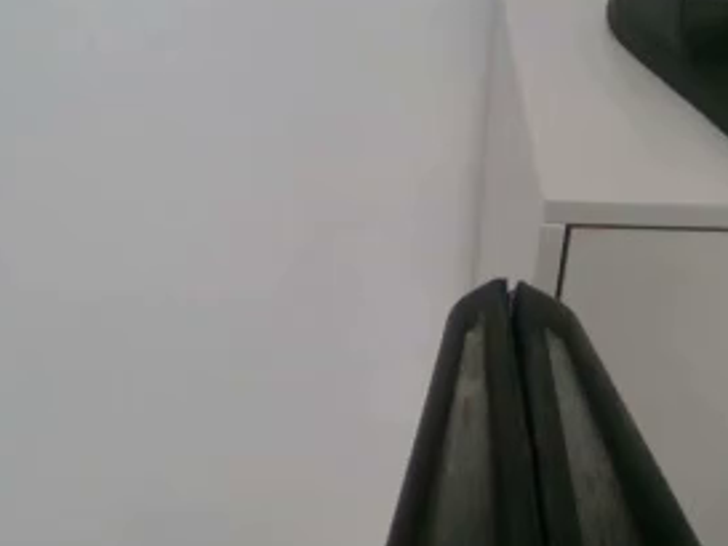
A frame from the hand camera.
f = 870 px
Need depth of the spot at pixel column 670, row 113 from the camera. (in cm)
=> roughly 35.3 cm
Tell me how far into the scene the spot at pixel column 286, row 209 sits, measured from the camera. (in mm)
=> roughly 621 mm
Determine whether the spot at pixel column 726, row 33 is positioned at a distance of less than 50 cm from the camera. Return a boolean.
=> true
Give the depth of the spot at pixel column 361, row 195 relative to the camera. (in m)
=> roughly 0.612 m
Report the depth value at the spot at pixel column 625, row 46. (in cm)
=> roughly 40.7 cm
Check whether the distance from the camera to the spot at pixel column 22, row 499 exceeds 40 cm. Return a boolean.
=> true
